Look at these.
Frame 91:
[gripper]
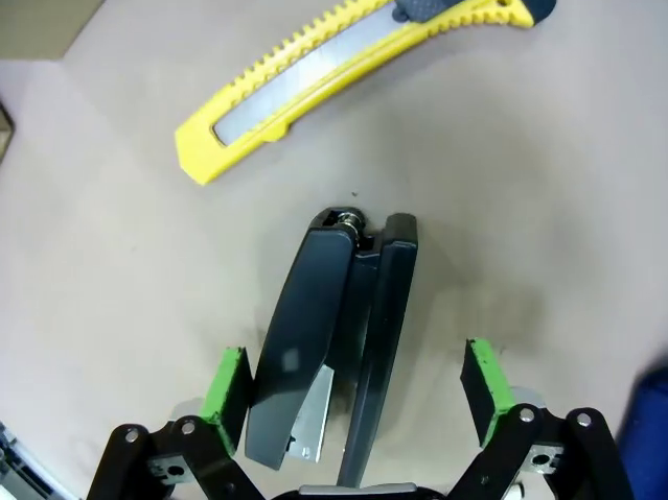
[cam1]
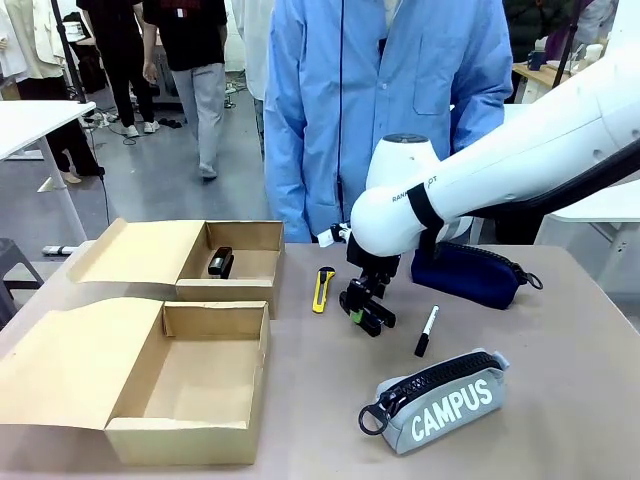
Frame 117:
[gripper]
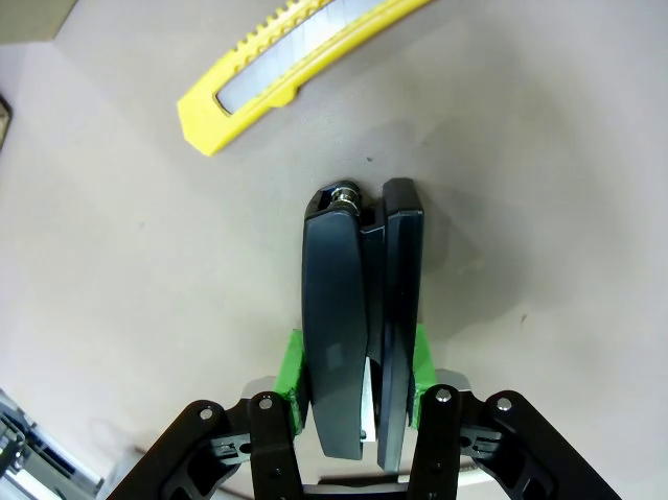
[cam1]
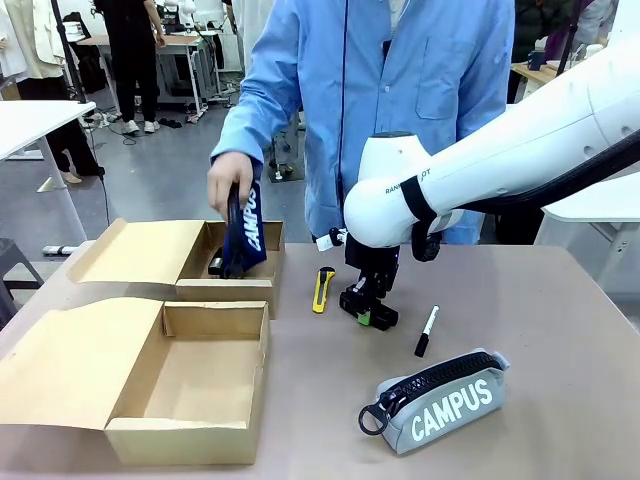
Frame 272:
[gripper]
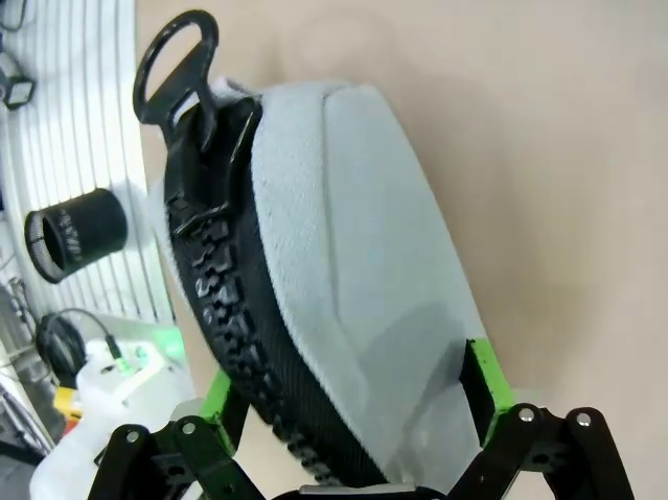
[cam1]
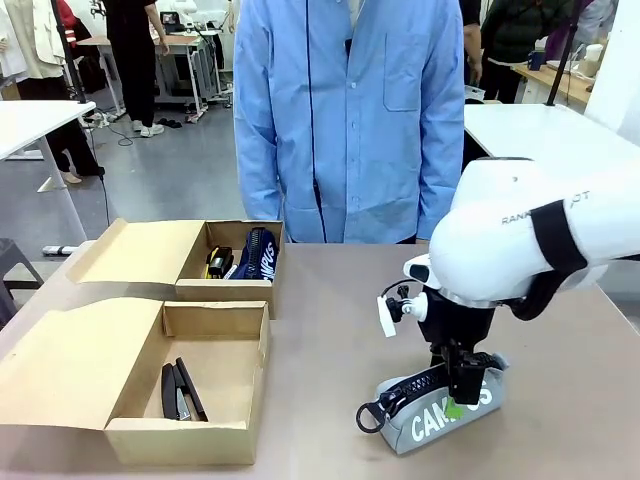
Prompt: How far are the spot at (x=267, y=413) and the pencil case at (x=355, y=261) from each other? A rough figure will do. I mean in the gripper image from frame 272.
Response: 48 millimetres

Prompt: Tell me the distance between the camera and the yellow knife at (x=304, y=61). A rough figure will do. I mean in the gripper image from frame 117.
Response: 103 millimetres

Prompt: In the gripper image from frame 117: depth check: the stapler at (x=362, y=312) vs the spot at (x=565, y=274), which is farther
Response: the spot at (x=565, y=274)

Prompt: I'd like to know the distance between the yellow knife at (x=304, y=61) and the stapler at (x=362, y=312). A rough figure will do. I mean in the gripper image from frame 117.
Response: 77 millimetres

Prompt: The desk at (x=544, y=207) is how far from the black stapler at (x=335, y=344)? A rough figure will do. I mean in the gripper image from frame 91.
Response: 91 millimetres

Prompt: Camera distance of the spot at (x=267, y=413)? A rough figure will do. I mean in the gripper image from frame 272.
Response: 94 millimetres

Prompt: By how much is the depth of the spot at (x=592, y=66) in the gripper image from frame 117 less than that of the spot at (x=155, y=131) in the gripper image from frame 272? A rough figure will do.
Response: 82 millimetres

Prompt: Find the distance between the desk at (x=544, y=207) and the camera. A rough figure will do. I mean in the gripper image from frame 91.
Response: 126 millimetres

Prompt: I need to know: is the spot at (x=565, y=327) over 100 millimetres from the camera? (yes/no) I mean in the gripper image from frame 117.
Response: yes

